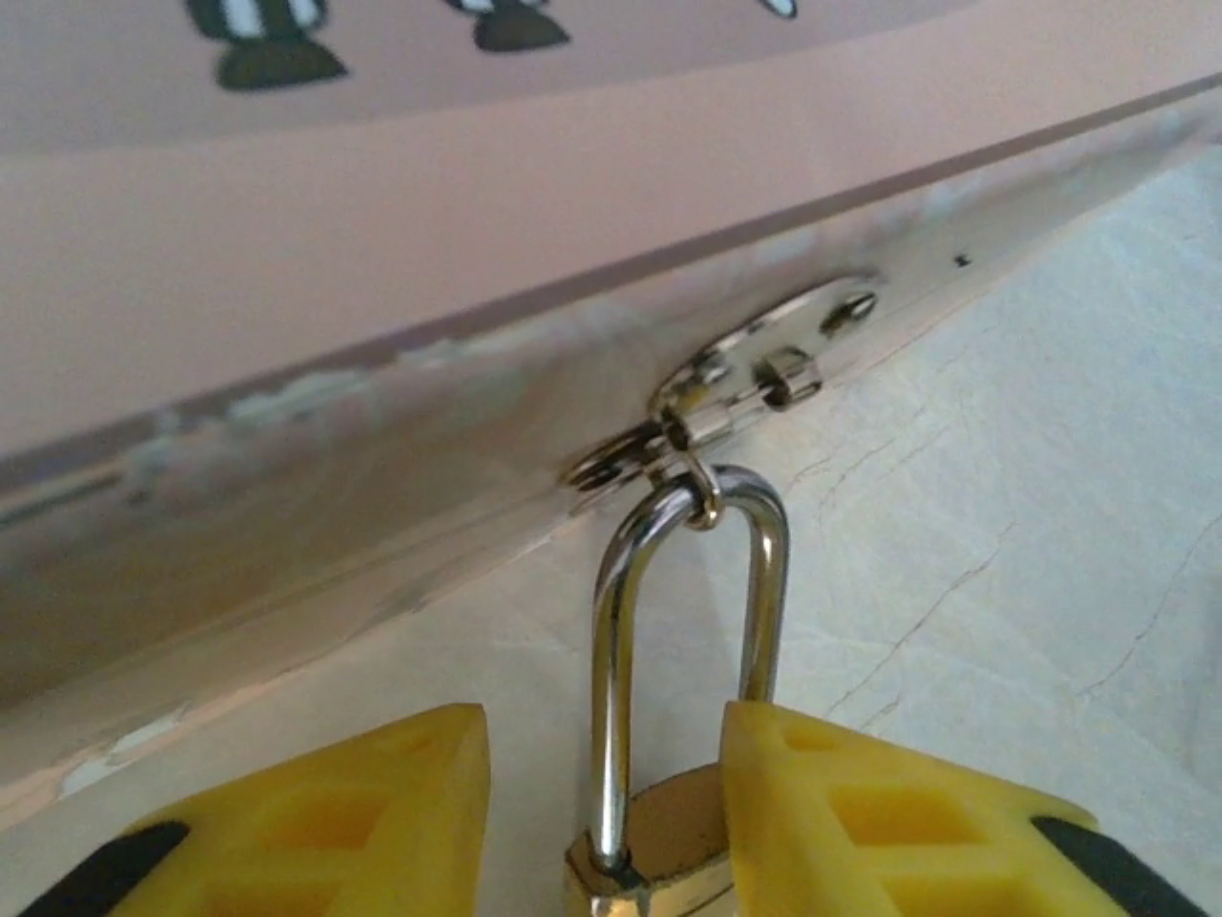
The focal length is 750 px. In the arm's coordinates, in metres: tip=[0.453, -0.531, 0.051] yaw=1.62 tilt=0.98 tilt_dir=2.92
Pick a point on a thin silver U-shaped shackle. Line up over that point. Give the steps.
Thin silver U-shaped shackle: pixel (669, 507)
Where the gripper would land: (554, 760)
Gap right in the image ≈ -0.002 m
Gap up in the image ≈ 0.022 m
Image right, in the arm's axes = (cos(yaw), sin(yaw)) = (cos(1.62), sin(1.62)) = (-0.049, 0.999)
Image up, in the arm's axes = (-sin(yaw), cos(yaw)) = (-0.999, -0.049)
Move = gap right × image right + gap up × image up = -0.002 × (-0.049, 0.999) + 0.022 × (-0.999, -0.049) = (-0.022, -0.003) m
Target = tip + move = (0.453, -0.531) + (-0.022, -0.003) = (0.431, -0.534) m
Length of the move = √((-0.022)² + (-0.003)²) = 0.022 m
Already lined up (within 0.02 m)? 0.022 ≥ 0.02, so no
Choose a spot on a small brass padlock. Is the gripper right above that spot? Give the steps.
Small brass padlock: pixel (652, 858)
Where the gripper would land: (554, 760)
Gap right in the image ≈ 0.012 m
Gap up in the image ≈ -0.013 m
Image right, in the arm's axes = (cos(yaw), sin(yaw)) = (cos(1.62), sin(1.62)) = (-0.049, 0.999)
Image up, in the arm's axes = (-sin(yaw), cos(yaw)) = (-0.999, -0.049)
Move = gap right × image right + gap up × image up = 0.012 × (-0.049, 0.999) + (-0.013) × (-0.999, -0.049) = (0.012, 0.013) m
Target = tip + move = (0.453, -0.531) + (0.012, 0.013) = (0.465, -0.518) m
Length of the move = √(0.012² + 0.013²) = 0.018 m
Lined up (within 0.02 m)? 0.018 < 0.02, so yes
